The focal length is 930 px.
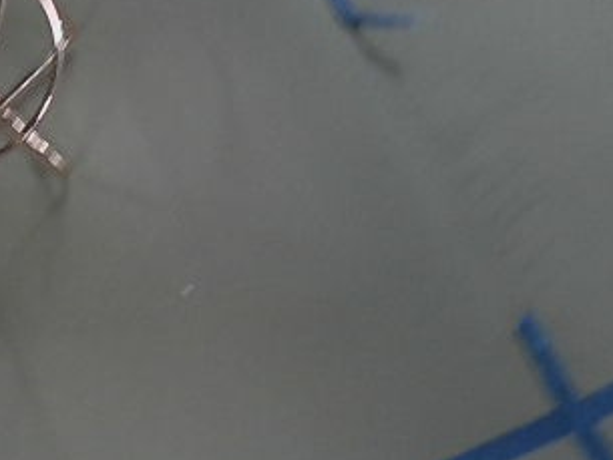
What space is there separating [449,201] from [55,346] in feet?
0.537

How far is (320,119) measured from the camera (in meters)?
0.377

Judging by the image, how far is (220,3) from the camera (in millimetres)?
387

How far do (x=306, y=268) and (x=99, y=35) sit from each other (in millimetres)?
132

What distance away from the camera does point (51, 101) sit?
38.2cm

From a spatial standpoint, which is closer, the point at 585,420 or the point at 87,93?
the point at 585,420

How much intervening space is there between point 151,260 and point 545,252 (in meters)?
0.150

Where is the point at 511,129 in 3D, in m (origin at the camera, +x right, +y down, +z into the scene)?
(0.078, -0.039, 0.374)

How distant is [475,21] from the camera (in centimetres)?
38.2

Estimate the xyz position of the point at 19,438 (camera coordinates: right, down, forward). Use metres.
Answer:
(-0.112, 0.082, 0.355)

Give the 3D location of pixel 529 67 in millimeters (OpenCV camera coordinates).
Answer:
(86, -64, 378)

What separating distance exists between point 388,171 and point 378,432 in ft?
0.327

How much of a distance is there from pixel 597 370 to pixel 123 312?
0.583 ft

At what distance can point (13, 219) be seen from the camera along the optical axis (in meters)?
0.372

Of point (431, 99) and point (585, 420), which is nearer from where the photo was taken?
point (585, 420)

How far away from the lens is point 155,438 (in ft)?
1.163

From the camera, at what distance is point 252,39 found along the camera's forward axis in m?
0.384

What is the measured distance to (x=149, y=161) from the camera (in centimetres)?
37.5

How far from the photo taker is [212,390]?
35.8cm

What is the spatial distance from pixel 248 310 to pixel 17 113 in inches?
5.05
